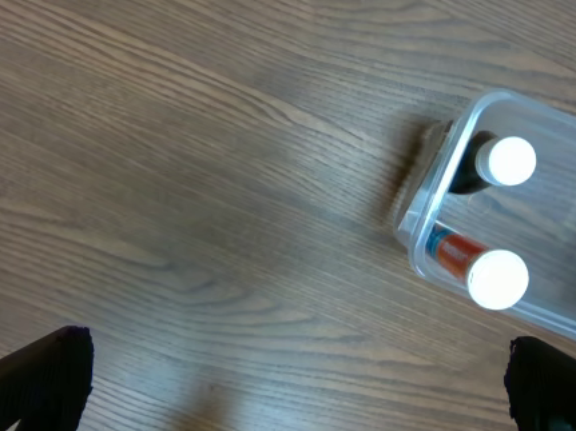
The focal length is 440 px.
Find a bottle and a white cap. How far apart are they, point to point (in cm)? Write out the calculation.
Bottle: pixel (500, 158), depth ~ 25.8 cm
White cap: pixel (497, 275), depth ~ 23.9 cm
Difference in the image plane ~ 6.8 cm
Depth difference = 25.8 - 23.9 = 1.9 cm
Total distance = sqrt(difference in the image plane**2 + depth difference**2) = sqrt(6.8**2 + 1.9**2) = 7.1 cm
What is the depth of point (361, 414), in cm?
39.1
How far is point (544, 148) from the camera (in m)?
0.379
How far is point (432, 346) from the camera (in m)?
0.389
